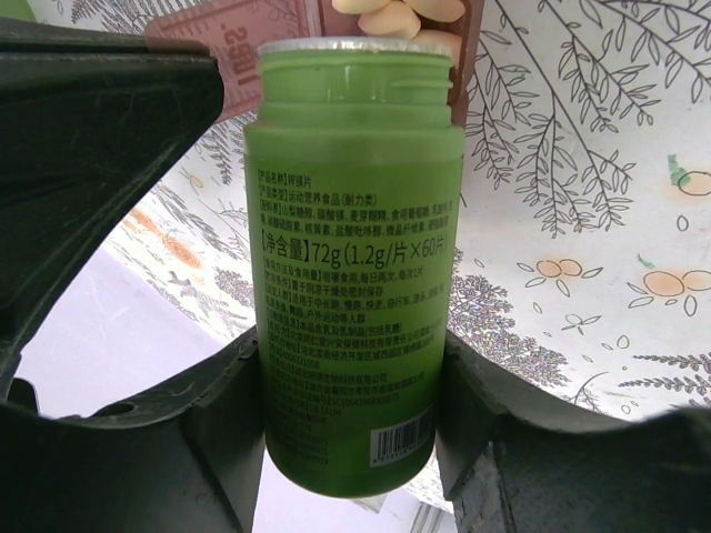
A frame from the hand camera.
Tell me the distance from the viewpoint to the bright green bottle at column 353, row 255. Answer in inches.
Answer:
3.3 inches
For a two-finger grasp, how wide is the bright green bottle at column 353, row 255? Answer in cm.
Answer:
4.6 centimetres
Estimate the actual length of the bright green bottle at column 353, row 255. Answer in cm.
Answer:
10.0 centimetres
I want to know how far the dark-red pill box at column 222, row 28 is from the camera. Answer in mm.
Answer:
99 millimetres
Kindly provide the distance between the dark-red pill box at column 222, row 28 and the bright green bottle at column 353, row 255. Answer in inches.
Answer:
2.5 inches
